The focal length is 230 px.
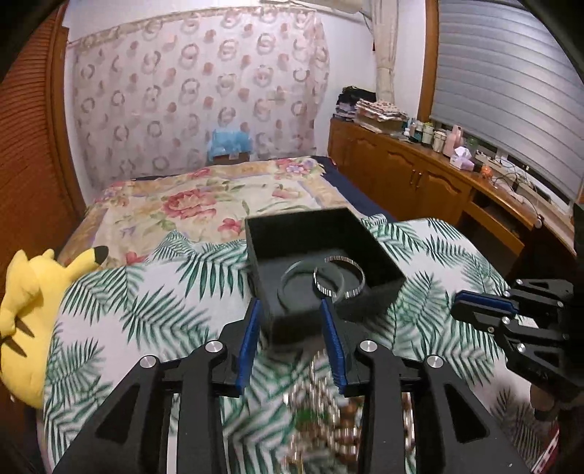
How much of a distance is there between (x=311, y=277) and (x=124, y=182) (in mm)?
1351

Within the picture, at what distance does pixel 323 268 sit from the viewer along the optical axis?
10.25 inches

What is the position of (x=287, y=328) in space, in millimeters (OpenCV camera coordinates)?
(-4, 63, 169)

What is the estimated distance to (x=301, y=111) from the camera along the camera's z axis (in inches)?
70.19

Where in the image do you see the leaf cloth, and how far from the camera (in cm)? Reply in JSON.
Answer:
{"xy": [153, 310], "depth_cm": 20.5}

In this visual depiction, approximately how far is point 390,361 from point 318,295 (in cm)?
16.8

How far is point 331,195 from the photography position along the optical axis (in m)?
1.06

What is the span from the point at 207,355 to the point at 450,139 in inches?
66.24

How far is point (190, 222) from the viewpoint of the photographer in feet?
2.68

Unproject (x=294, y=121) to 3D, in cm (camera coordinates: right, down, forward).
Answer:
(1.8, -116.1, 182.8)

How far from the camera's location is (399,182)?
1.39m

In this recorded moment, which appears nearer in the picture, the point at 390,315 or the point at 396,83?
the point at 390,315

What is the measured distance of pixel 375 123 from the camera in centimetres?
146.1

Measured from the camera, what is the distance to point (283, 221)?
254mm

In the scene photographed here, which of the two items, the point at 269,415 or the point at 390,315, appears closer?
the point at 269,415

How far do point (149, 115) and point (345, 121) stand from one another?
1745mm

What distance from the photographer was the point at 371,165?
5.315 ft

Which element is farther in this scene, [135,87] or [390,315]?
[135,87]
